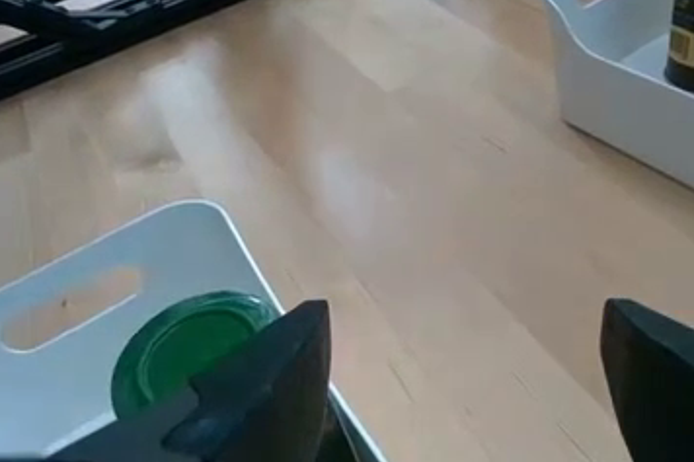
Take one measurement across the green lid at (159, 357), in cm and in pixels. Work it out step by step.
Actual span: about 4.0 cm
Edges: (112, 393), (247, 294)
Span in pixels = sqrt((247 - 112)^2 + (393 - 294)^2) = 167 px
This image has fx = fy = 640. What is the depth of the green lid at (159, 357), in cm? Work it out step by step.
Depth = focal length * actual span / span in pixels = 640 * 4.0 / 167 = 15.3 cm
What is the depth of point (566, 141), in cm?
36.7
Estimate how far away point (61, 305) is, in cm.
34.3
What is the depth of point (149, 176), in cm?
41.7
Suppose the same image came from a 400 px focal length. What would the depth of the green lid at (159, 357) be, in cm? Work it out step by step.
Depth = focal length * actual span / span in pixels = 400 * 4.0 / 167 = 9.6 cm
